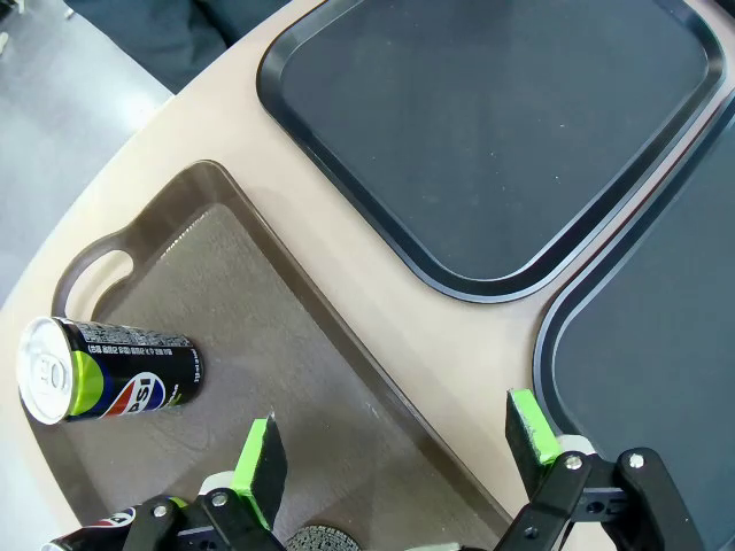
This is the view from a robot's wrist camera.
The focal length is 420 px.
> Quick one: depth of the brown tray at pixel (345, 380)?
Approximately 9.5 inches
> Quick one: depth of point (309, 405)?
Approximately 9.6 inches
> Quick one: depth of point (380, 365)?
Approximately 9.5 inches
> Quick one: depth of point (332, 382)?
Approximately 9.6 inches
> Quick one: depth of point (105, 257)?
Approximately 11.3 inches
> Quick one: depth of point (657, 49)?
Approximately 9.0 inches
